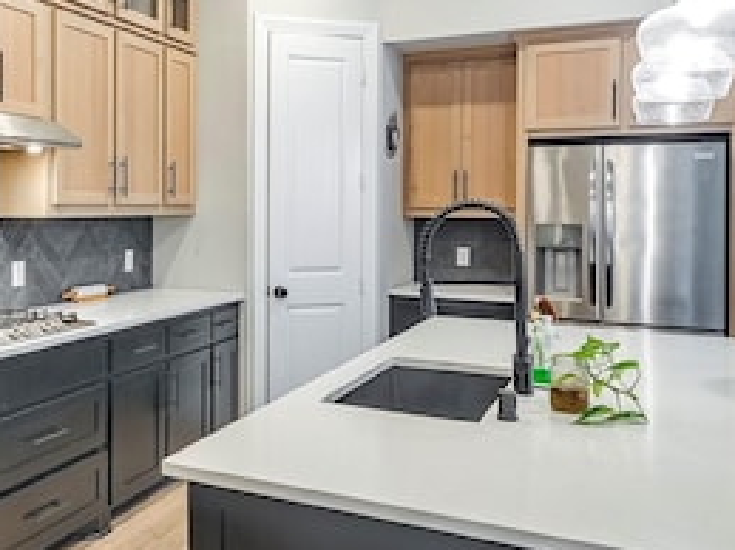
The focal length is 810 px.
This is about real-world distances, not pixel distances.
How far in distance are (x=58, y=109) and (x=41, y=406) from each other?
1303 mm

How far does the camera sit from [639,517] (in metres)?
1.47

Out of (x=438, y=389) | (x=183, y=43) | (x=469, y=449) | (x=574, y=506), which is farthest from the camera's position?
(x=183, y=43)

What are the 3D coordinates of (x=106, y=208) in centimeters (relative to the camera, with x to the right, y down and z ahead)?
(-126, -32, 372)

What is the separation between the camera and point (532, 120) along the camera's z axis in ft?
15.4

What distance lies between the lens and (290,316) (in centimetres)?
460

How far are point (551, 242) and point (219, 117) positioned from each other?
75.3 inches

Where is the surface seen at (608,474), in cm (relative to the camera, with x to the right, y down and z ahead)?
(43, 37, 168)

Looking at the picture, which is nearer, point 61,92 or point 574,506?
point 574,506

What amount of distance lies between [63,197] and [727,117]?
320cm

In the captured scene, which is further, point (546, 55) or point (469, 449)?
point (546, 55)

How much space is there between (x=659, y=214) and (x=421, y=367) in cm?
223

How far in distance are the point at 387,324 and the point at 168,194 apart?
1.54m

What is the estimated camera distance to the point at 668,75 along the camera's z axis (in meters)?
2.61

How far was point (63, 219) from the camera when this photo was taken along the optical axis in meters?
3.71

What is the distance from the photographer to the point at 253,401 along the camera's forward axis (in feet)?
14.7

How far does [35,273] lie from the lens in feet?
12.0

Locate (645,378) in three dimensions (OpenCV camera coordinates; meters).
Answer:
(0.77, 0.29, 2.63)

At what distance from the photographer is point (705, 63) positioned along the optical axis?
7.31ft

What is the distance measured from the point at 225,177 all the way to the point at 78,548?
2.10 meters

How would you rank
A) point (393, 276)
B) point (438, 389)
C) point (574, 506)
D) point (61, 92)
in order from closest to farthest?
point (574, 506), point (438, 389), point (61, 92), point (393, 276)

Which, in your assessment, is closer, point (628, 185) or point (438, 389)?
point (438, 389)

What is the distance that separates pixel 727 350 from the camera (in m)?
3.25
